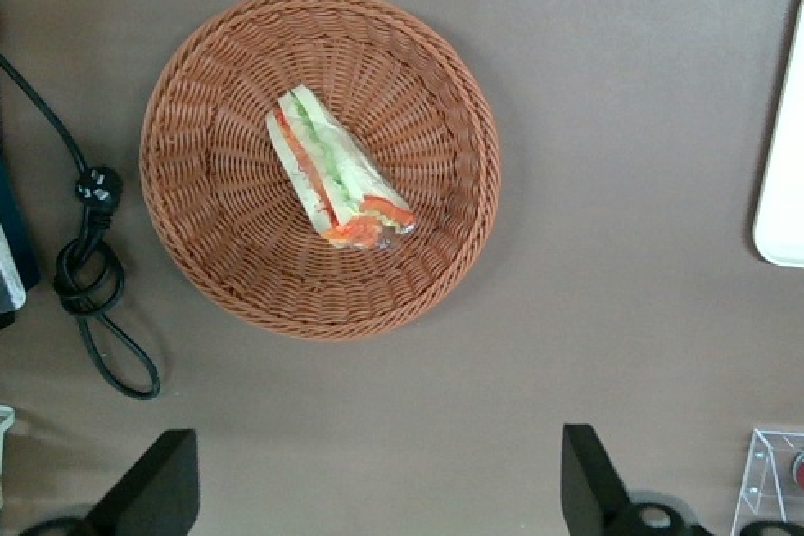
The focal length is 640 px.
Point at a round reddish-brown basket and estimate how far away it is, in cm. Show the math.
Pixel: (221, 254)
Edges: (140, 164), (500, 164)
Span in the image = 500 - 140 = 360 px
True span ≈ 29.5 cm
Depth = focal length · true span / span in the image = 640 · 29.5 / 360 = 52.4 cm
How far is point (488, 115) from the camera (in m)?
0.517
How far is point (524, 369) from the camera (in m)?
0.616
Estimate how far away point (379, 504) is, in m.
0.643
